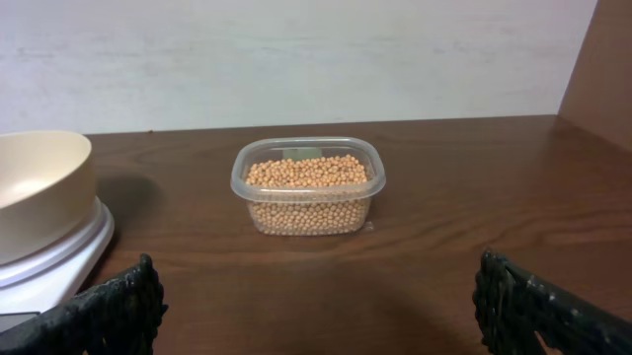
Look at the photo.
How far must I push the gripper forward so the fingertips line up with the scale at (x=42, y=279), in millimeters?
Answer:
roughly 140 millimeters
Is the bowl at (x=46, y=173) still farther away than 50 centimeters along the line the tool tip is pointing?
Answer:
no
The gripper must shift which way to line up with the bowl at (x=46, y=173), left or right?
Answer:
left
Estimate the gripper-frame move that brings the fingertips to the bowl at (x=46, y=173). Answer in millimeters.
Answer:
left 297 millimeters, then down 72 millimeters, then forward 247 millimeters
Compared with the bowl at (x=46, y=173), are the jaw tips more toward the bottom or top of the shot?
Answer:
bottom
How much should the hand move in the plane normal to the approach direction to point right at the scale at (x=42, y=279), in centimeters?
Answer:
left 23.6 centimeters, then down 12.6 centimeters
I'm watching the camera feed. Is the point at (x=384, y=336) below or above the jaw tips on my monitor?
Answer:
below
